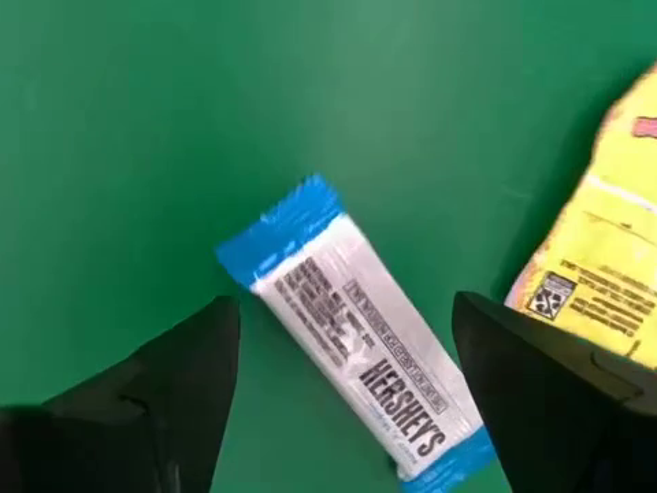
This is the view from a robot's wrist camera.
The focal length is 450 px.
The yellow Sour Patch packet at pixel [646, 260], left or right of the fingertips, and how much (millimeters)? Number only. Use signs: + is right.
88
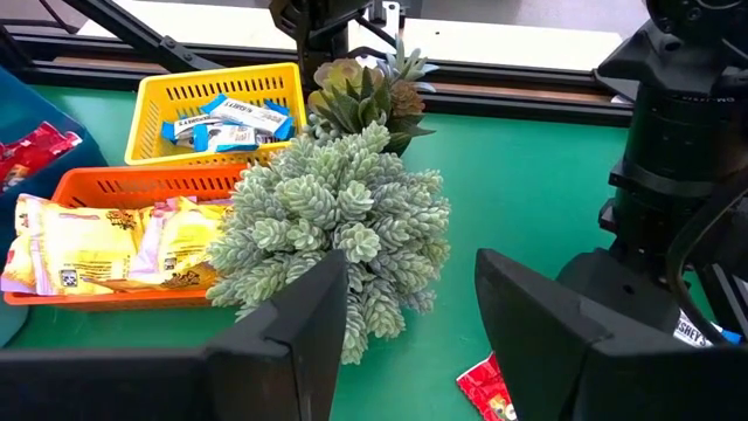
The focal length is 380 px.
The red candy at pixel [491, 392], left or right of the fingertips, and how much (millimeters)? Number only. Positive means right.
75
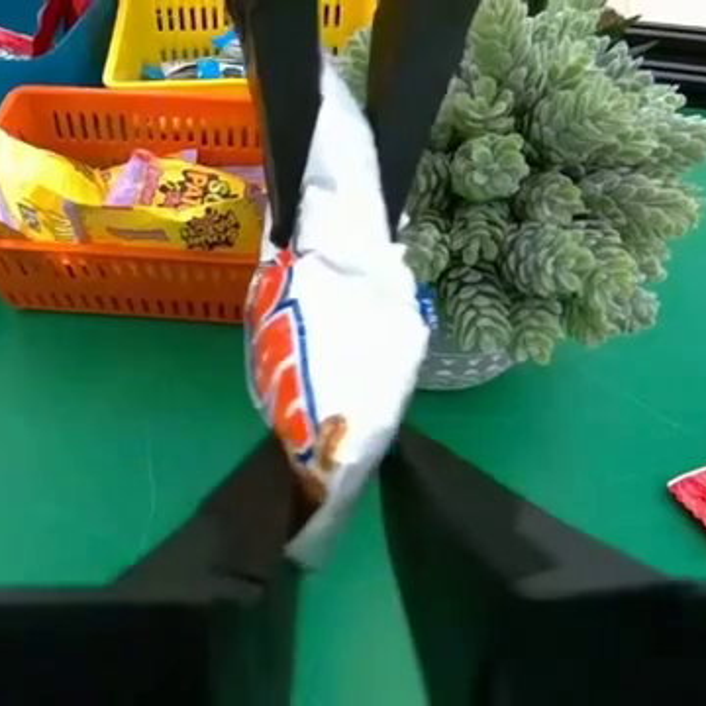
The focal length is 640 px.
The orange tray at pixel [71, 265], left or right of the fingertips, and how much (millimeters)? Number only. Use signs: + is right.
-94
